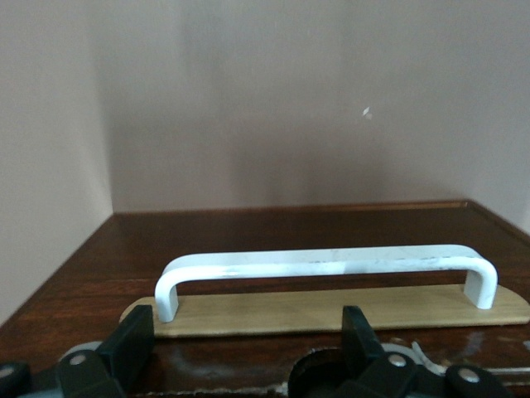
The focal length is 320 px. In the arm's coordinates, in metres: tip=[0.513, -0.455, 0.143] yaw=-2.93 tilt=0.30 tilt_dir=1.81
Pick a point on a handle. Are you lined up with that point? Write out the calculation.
Handle: at (433, 257)
Where the gripper would land: (247, 324)
Offset right in the image ≈ 0.092 m
Offset up in the image ≈ 0.034 m
Image right, in the arm's axes = (cos(yaw), sin(yaw)) = (cos(-2.93), sin(-2.93)) = (-0.978, -0.210)
Image up, in the arm's axes = (-sin(yaw), cos(yaw)) = (0.210, -0.978)
Move = offset right × image right + offset up × image up = 0.092 × (-0.978, -0.210) + 0.034 × (0.210, -0.978) = (-0.083, -0.053) m
Target = tip + move = (0.513, -0.455) + (-0.083, -0.053) = (0.430, -0.508) m
Length of the move = √((-0.083)² + (-0.053)²) = 0.098 m
Lined up (within 0.02 m)? 0.098 ≥ 0.02, so no
